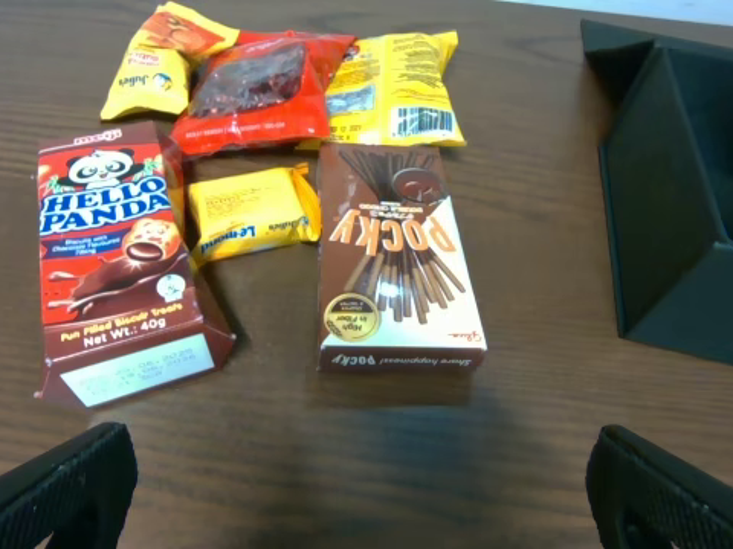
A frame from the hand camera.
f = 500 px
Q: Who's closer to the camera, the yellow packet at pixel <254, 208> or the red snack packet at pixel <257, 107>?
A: yellow packet
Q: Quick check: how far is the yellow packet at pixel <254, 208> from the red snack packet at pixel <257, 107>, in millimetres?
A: 81
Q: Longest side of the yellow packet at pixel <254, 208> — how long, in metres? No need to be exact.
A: 0.07
